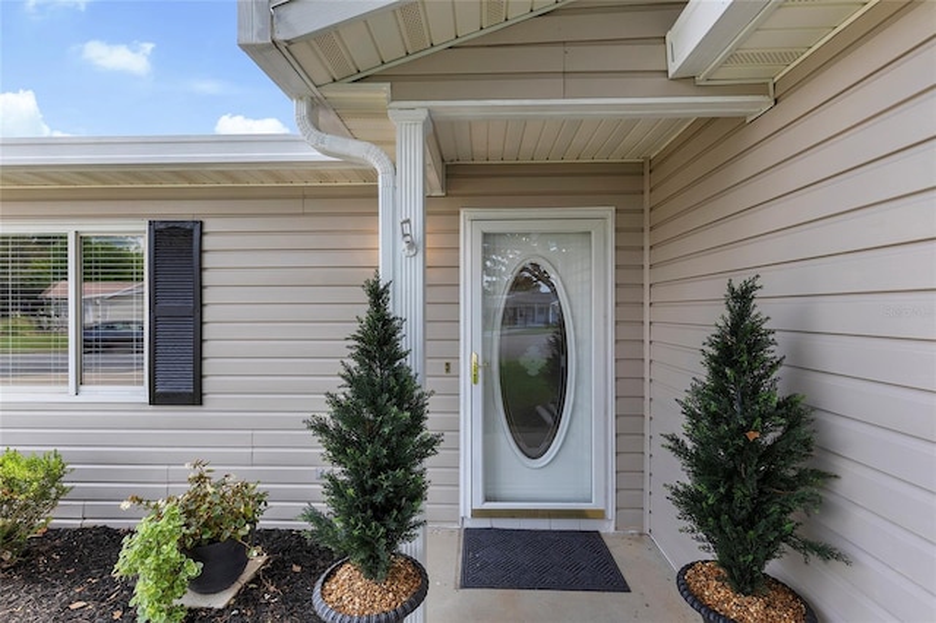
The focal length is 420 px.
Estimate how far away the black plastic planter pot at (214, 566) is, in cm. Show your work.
Edges: (188, 556), (247, 556)
Actual size ~ 30.8 cm
Size in pixels = 247 - 188 = 59 px
Distance from the camera = focal length * actual size / size in pixels = 420 * 30.8 / 59 = 219.3 cm
